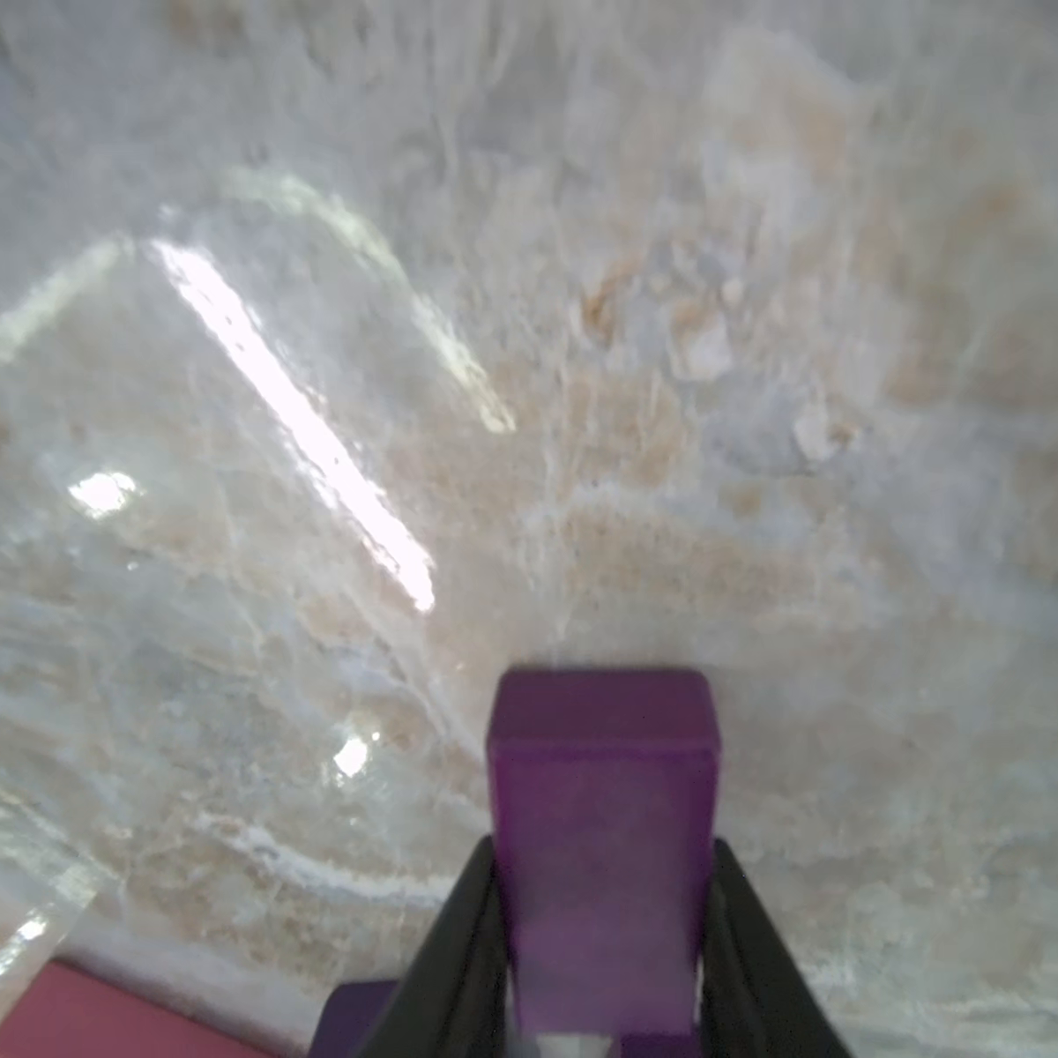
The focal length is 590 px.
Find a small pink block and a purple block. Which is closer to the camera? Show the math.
Small pink block: pixel (75, 1016), depth: about 10.7 cm
Purple block: pixel (604, 740), depth: about 7.3 cm
Comparison: 7.3 < 10.7
Closer: purple block
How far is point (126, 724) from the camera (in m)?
0.09
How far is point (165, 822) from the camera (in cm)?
9.7
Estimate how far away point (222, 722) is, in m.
0.09
